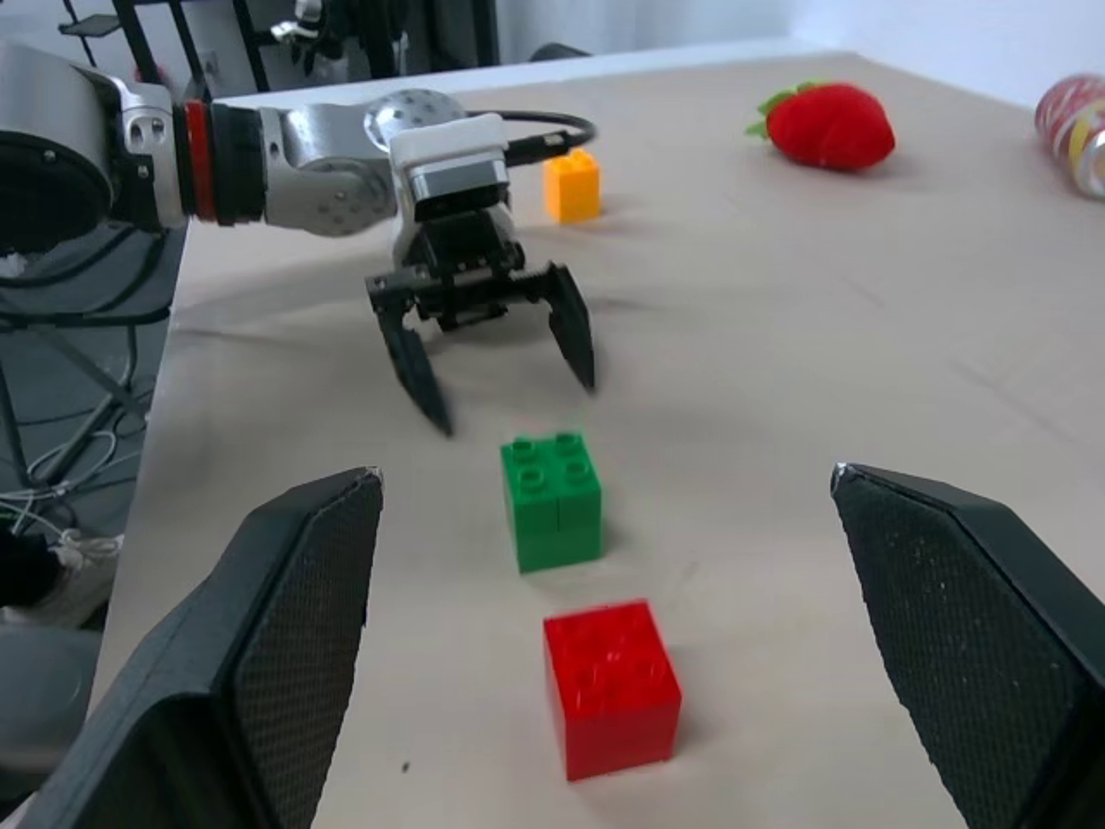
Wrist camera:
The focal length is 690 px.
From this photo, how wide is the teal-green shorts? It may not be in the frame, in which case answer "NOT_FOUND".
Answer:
NOT_FOUND
Give a pixel on the red cube, and its distance along the optical axis in m. It may not be in the frame, in which case answer "NOT_FOUND".
Answer:
[608, 686], 0.163 metres
